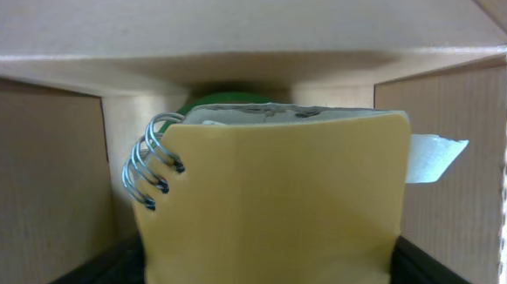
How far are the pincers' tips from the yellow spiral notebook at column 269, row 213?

The fingertips are 31 mm from the yellow spiral notebook at column 269, row 213.

